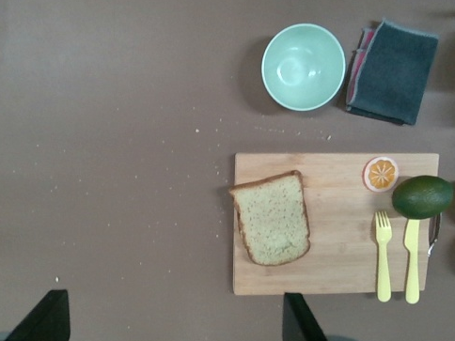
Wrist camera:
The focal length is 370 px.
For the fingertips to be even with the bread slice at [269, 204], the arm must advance 39.6 cm.
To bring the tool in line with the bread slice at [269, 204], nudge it right.
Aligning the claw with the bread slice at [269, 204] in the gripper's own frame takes 11.6 cm to the right and 4.1 cm down.
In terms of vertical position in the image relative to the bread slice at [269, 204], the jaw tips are further down.
